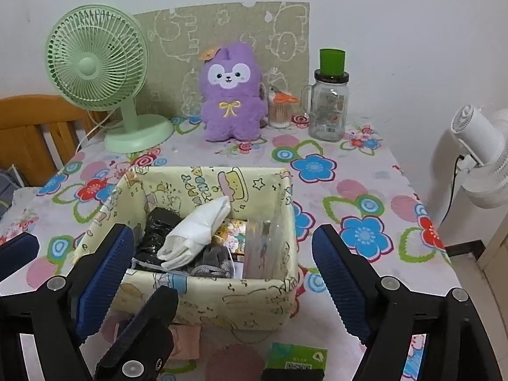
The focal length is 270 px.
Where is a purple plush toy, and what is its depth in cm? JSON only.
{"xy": [231, 93], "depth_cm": 54.0}
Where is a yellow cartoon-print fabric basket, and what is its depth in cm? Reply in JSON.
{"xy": [225, 299], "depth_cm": 18.8}
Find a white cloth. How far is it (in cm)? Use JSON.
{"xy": [198, 237], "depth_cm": 24.1}
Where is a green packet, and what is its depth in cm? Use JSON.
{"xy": [290, 378], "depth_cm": 16.3}
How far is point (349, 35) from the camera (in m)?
0.540
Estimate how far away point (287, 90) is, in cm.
63.7
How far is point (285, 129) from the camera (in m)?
0.593
